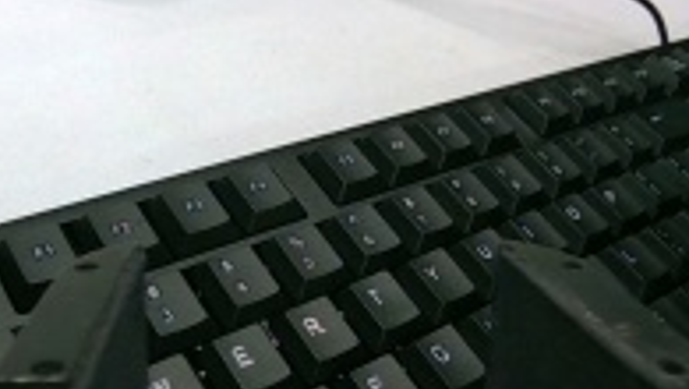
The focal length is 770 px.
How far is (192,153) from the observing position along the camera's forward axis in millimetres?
227

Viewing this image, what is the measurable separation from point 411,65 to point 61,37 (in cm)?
12.8

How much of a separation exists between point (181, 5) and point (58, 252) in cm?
14.7

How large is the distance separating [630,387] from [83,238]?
12.7cm

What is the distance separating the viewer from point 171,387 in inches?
5.76

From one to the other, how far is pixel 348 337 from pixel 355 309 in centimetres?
1.0

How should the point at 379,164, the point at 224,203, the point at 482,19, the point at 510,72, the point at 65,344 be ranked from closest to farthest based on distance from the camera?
the point at 65,344, the point at 224,203, the point at 379,164, the point at 510,72, the point at 482,19

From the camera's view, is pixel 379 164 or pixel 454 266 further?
pixel 379 164

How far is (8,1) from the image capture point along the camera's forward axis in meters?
0.251

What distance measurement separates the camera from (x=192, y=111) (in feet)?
0.789

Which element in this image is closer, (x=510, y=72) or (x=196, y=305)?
(x=196, y=305)

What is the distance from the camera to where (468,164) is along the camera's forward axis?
235 millimetres

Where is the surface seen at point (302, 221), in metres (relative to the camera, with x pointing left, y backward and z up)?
(0.011, -0.197, -0.007)

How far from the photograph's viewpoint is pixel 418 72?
0.296m

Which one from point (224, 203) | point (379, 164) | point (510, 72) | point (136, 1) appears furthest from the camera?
point (510, 72)

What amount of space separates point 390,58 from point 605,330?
0.225m

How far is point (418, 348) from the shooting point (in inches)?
6.83

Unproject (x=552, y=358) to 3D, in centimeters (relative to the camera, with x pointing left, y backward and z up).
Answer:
(-2.4, -9.1, -1.9)

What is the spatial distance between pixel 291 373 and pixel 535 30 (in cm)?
23.6

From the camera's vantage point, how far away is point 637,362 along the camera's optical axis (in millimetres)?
76

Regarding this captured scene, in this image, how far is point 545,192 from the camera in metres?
0.234

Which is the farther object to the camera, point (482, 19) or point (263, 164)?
point (482, 19)

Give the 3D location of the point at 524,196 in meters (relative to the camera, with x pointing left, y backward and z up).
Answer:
(-0.050, -0.224, -0.001)
